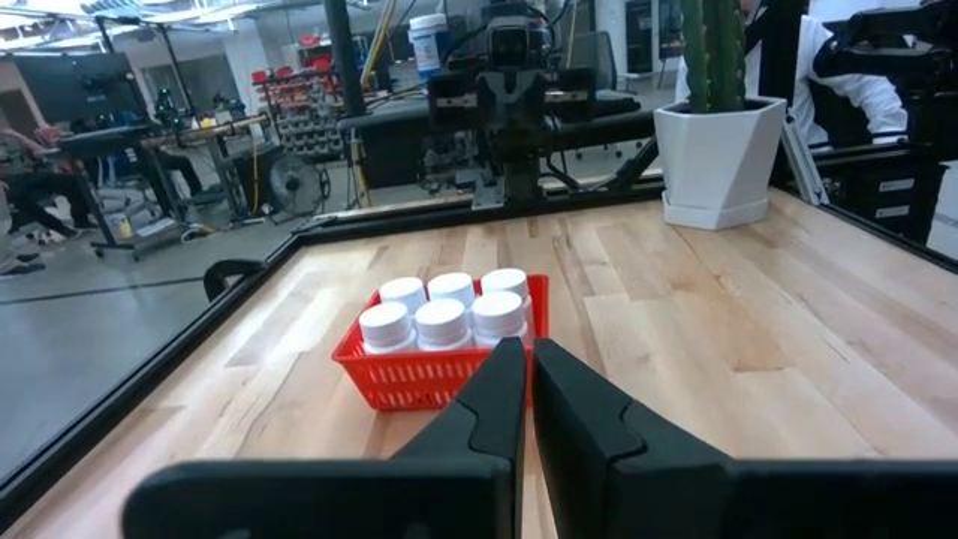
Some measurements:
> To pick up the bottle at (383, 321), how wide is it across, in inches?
1.3 inches or so.
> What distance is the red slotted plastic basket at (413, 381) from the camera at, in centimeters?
The red slotted plastic basket at (413, 381) sits about 33.2 centimeters away.
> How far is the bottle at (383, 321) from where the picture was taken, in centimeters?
About 32.7 centimeters from the camera.
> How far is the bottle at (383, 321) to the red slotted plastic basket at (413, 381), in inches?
Looks like 1.8 inches.
